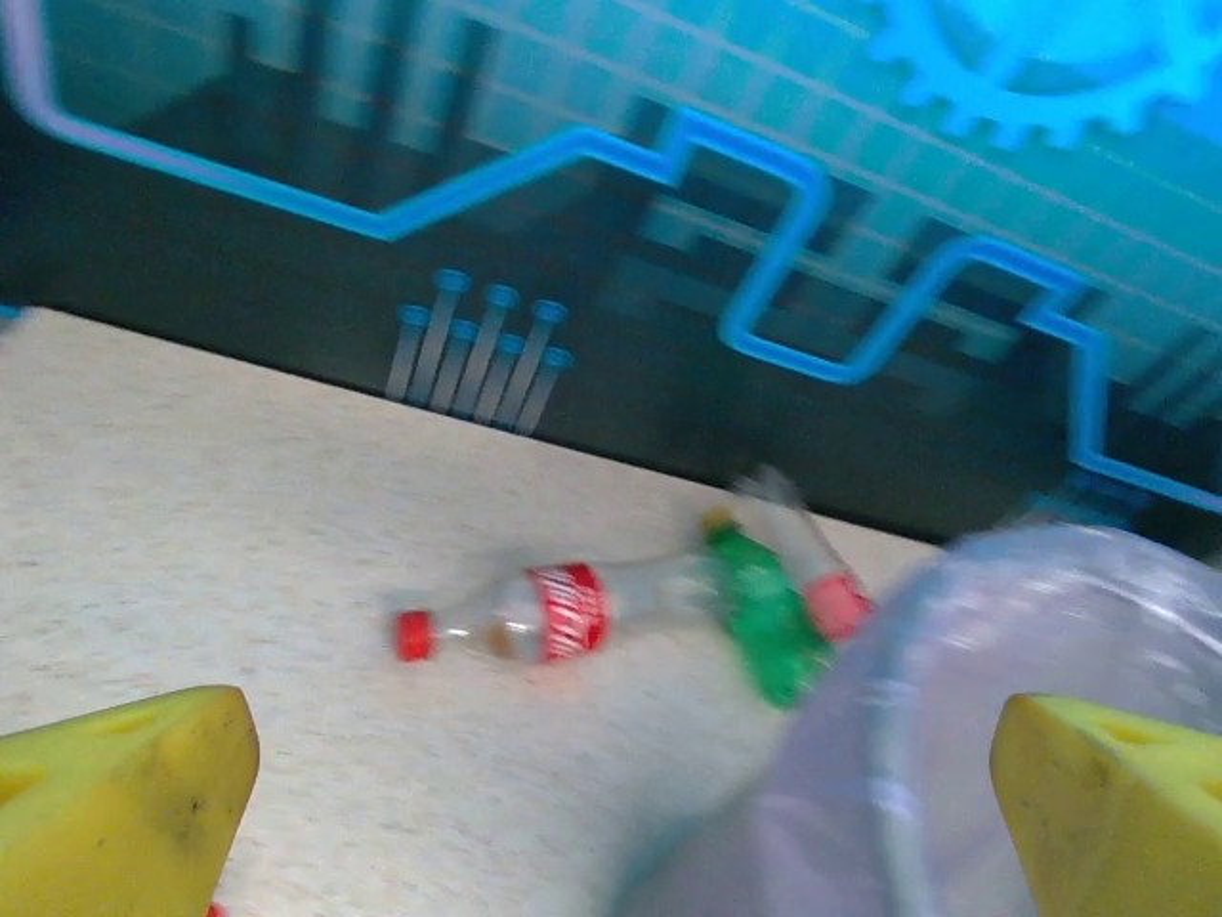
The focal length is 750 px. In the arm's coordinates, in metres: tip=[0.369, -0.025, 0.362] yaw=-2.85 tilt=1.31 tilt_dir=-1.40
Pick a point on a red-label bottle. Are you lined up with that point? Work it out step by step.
Red-label bottle: at (552, 610)
Going straight down, the gripper lands: below the image
Offset right in the image ≈ 0.077 m
Offset up in the image ≈ 0.223 m
Image right, in the arm's axes = (cos(yaw), sin(yaw)) = (cos(-2.85), sin(-2.85)) = (-0.958, -0.287)
Image up, in the arm's axes = (-sin(yaw), cos(yaw)) = (0.287, -0.958)
Move = offset right * image right + offset up * image up = 0.077 * (-0.958, -0.287) + 0.223 * (0.287, -0.958) = (-0.010, -0.236) m
New position = tip + move = (0.369, -0.025) + (-0.010, -0.236) = (0.359, -0.261) m
Length of the move = sqrt((-0.010)^2 + (-0.236)^2) = 0.236 m
Lined up (within 0.02 m)? 0.236 >= 0.02, so no
